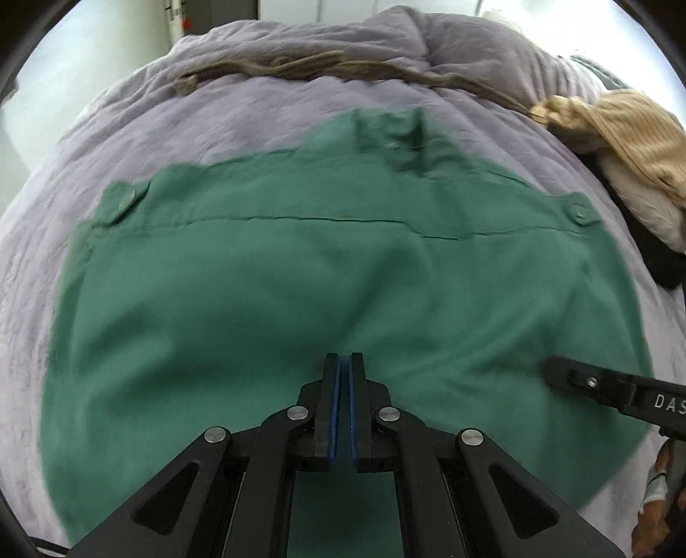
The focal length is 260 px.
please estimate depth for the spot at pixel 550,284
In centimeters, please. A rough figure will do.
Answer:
Approx. 15 cm.
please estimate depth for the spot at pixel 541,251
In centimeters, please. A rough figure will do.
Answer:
Approx. 17 cm.
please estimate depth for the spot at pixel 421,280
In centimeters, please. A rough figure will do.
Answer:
Approx. 15 cm.
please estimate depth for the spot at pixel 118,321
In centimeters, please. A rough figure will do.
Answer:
Approx. 10 cm.
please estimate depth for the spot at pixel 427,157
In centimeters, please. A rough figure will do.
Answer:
Approx. 21 cm.
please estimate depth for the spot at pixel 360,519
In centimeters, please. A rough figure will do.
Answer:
Approx. 8 cm.
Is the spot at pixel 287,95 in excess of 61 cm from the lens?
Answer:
No.
